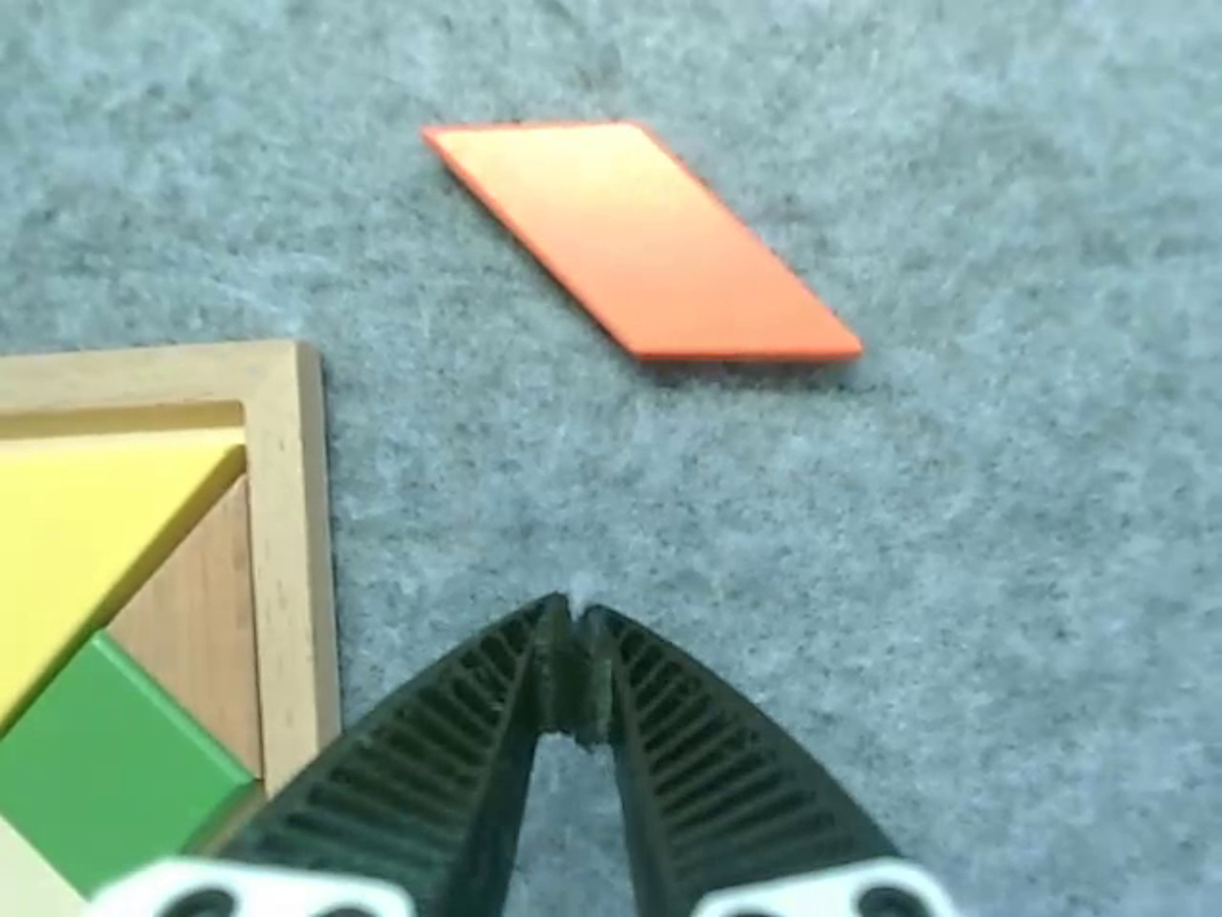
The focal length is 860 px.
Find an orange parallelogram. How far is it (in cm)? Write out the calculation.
Pixel: (640, 237)
Edges: (581, 304), (701, 181)
Size in pixels = √((701 − 581)² + (304 − 181)²) = 172 px
Physical size ≈ 2.6 cm
Depth = focal length × physical size / size in pixels = 860 × 2.6 / 172 = 13.0 cm
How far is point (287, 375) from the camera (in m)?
0.136
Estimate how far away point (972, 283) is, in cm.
13.6
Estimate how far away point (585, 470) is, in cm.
14.1
